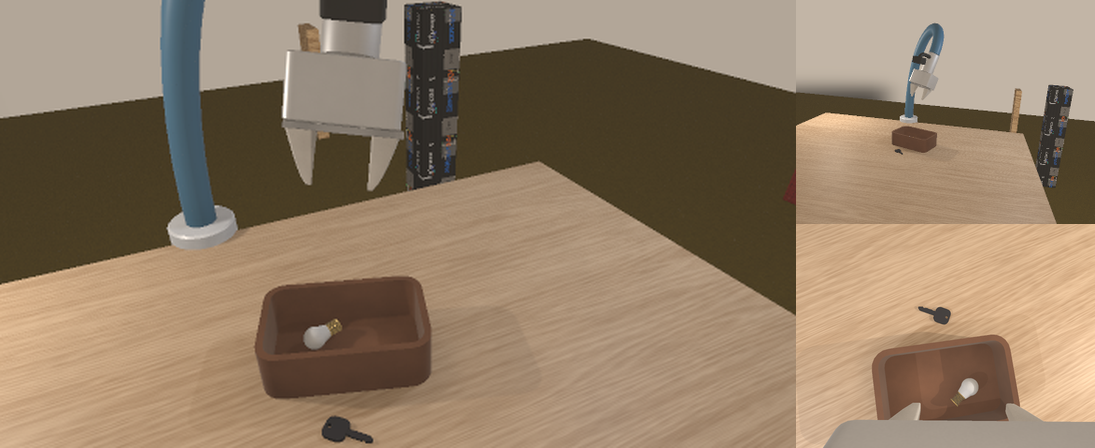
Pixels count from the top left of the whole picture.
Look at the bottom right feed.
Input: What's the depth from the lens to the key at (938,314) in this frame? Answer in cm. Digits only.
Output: 32.0
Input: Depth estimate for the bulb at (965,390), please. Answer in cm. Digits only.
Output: 29.4
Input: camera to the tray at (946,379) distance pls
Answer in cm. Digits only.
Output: 31.2
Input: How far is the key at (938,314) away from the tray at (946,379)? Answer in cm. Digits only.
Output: 8.9
